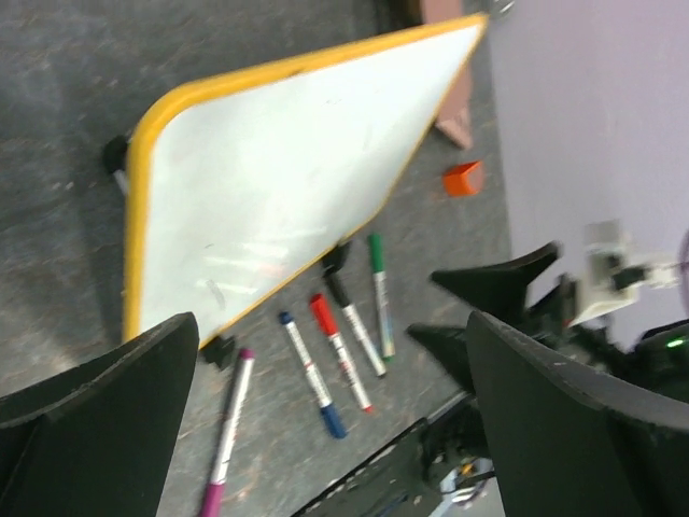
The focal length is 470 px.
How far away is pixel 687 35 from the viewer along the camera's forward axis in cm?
66.8

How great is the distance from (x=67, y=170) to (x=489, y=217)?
2.063ft

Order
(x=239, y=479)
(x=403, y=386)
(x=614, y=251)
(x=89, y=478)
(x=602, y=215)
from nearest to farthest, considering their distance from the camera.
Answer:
(x=89, y=478)
(x=614, y=251)
(x=239, y=479)
(x=403, y=386)
(x=602, y=215)

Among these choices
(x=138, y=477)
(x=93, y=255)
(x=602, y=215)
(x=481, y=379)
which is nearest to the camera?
(x=138, y=477)

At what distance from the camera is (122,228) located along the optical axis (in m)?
0.305

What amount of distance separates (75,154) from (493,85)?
75.1 cm

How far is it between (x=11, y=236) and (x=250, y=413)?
0.213 meters

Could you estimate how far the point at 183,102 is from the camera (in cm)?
14.9

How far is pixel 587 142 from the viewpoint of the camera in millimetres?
764

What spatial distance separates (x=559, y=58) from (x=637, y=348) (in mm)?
582

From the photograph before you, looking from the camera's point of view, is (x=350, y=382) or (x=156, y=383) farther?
(x=350, y=382)

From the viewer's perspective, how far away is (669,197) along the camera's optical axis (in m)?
0.705

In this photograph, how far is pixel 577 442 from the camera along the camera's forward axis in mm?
80

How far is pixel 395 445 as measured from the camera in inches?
20.73

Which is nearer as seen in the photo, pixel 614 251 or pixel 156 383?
pixel 156 383

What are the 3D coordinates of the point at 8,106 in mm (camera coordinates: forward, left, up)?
(259, 191, 86)

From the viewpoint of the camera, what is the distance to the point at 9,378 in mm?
253

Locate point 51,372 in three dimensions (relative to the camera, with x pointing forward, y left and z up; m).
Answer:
(0.269, 0.172, -0.067)

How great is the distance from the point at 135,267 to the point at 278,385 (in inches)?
9.22

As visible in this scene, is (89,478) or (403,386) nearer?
(89,478)

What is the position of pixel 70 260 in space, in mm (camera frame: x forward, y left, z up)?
(280, 167, -1)

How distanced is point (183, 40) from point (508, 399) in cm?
34.7

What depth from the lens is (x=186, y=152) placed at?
167 mm
